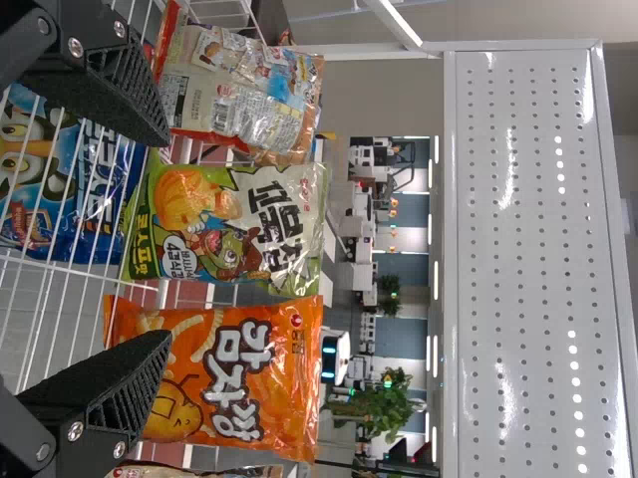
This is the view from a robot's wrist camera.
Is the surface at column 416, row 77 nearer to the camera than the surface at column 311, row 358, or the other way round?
The surface at column 311, row 358

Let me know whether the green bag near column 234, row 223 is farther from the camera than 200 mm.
Yes

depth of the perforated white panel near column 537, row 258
428 mm

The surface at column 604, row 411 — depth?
381 mm

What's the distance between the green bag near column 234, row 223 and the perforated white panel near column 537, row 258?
333 mm

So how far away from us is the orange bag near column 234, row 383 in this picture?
385 mm

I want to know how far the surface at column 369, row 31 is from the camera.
1858 mm

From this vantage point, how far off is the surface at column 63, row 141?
434 mm

